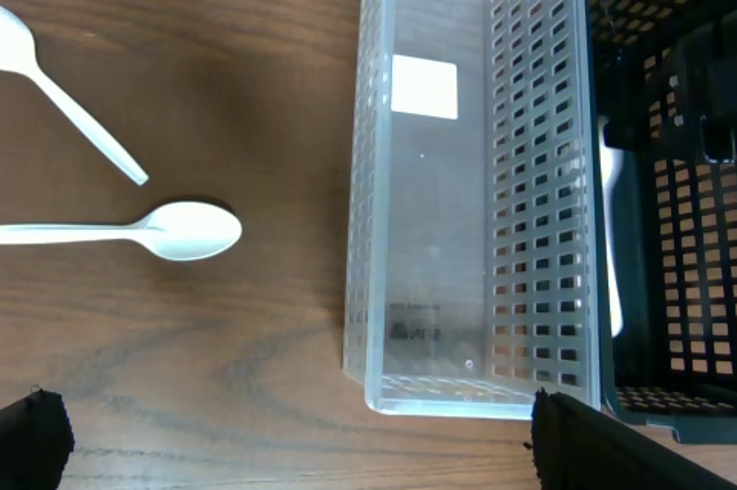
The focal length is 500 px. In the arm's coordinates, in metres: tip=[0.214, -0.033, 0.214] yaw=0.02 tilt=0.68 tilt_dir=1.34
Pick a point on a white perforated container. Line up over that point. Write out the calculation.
White perforated container: at (472, 291)
Going straight down, the gripper lands at: (220, 365)
Error right in the image ≈ 0.175 m
Error up in the image ≈ 0.051 m
Image right, in the arm's axes = (cos(yaw), sin(yaw)) = (cos(0.02), sin(0.02)) = (1.000, 0.020)
Image up, in the arm's axes = (-sin(yaw), cos(yaw)) = (-0.020, 1.000)
Move = error right × image right + error up × image up = 0.175 × (1.000, 0.020) + 0.051 × (-0.020, 1.000) = (0.174, 0.054) m
Target = tip + move = (0.214, -0.033) + (0.174, 0.054) = (0.388, 0.021) m
Length of the move = √(0.174² + 0.054²) = 0.182 m
Lined up already (within 0.02 m)? 0.182 ≥ 0.02, so no
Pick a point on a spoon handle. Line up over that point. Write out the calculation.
Spoon handle: at (95, 133)
Going straight down, the gripper lands at: (220, 365)
Error right in the image ≈ -0.085 m
Error up in the image ≈ 0.144 m
Image right, in the arm's axes = (cos(yaw), sin(yaw)) = (cos(0.02), sin(0.02)) = (1.000, 0.020)
Image up, in the arm's axes = (-sin(yaw), cos(yaw)) = (-0.020, 1.000)
Move = error right × image right + error up × image up = -0.085 × (1.000, 0.020) + 0.144 × (-0.020, 1.000) = (-0.088, 0.142) m
Target = tip + move = (0.214, -0.033) + (-0.088, 0.142) = (0.126, 0.109) m
Length of the move = √((-0.088)² + 0.142²) = 0.167 m
Lined up already (within 0.02 m)? 0.167 ≥ 0.02, so no
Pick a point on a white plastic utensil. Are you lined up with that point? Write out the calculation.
White plastic utensil: at (190, 230)
Going straight down, the gripper lands at: (220, 365)
Error right in the image ≈ -0.022 m
Error up in the image ≈ 0.083 m
Image right, in the arm's axes = (cos(yaw), sin(yaw)) = (cos(0.02), sin(0.02)) = (1.000, 0.020)
Image up, in the arm's axes = (-sin(yaw), cos(yaw)) = (-0.020, 1.000)
Move = error right × image right + error up × image up = -0.022 × (1.000, 0.020) + 0.083 × (-0.020, 1.000) = (-0.024, 0.083) m
Target = tip + move = (0.214, -0.033) + (-0.024, 0.083) = (0.190, 0.050) m
Length of the move = √((-0.024)² + 0.083²) = 0.086 m
Lined up (within 0.02 m)? 0.086 ≥ 0.02, so no
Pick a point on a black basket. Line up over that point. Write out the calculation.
Black basket: at (691, 359)
Going straight down, the gripper lands at: (220, 365)
Error right in the image ≈ 0.316 m
Error up in the image ≈ 0.006 m
Image right, in the arm's axes = (cos(yaw), sin(yaw)) = (cos(0.02), sin(0.02)) = (1.000, 0.020)
Image up, in the arm's axes = (-sin(yaw), cos(yaw)) = (-0.020, 1.000)
Move = error right × image right + error up × image up = 0.316 × (1.000, 0.020) + 0.006 × (-0.020, 1.000) = (0.316, 0.012) m
Target = tip + move = (0.214, -0.033) + (0.316, 0.012) = (0.530, -0.021) m
Length of the move = √(0.316² + 0.012²) = 0.316 m
Lined up already (within 0.02 m)? 0.316 ≥ 0.02, so no
